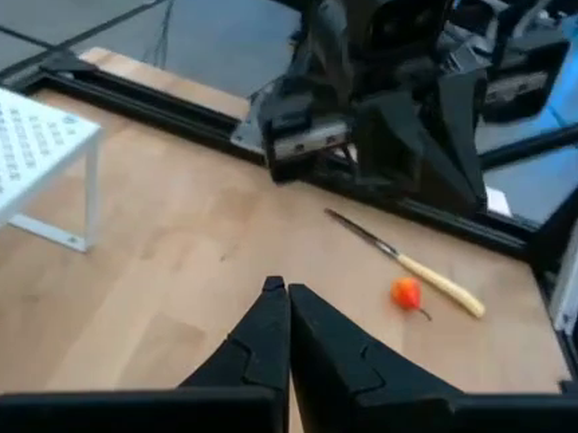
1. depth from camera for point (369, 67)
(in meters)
0.266 m
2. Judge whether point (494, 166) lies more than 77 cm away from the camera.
Nope
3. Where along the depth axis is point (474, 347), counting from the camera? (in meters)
0.466 m
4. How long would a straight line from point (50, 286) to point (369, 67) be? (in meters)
0.312 m
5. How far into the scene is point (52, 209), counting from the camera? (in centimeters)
42.5 cm
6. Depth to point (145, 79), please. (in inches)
27.1 in
